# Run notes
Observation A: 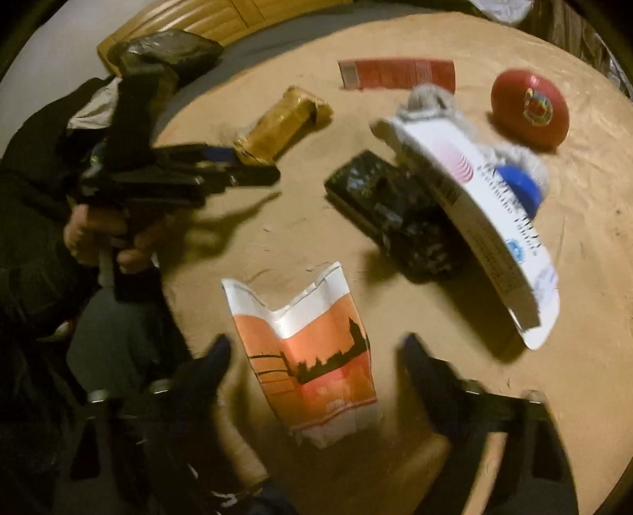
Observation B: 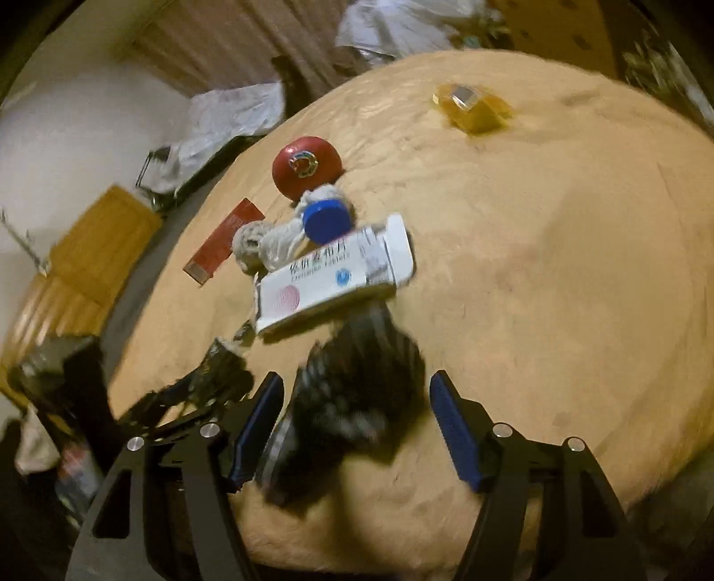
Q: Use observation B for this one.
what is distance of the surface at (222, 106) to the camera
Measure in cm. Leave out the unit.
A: 159.8
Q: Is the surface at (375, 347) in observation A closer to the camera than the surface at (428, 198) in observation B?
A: yes
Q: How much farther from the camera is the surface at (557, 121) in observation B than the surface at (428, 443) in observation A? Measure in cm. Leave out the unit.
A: 8.7
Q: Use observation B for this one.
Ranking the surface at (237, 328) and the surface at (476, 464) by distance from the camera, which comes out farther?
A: surface at (237, 328)
